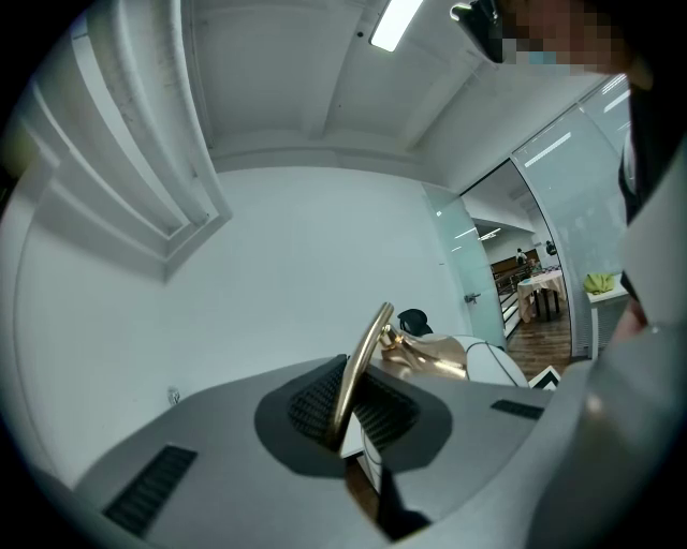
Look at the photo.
Depth-wise, which is further back, pixel <248, 182> or pixel <435, 197>?
Pixel <435, 197>.
Depth-wise, which is further back, pixel <384, 133> or pixel <248, 332>?
Pixel <384, 133>.
Depth-wise, which is further back, pixel <266, 175> or pixel <423, 172>?
Pixel <423, 172>.
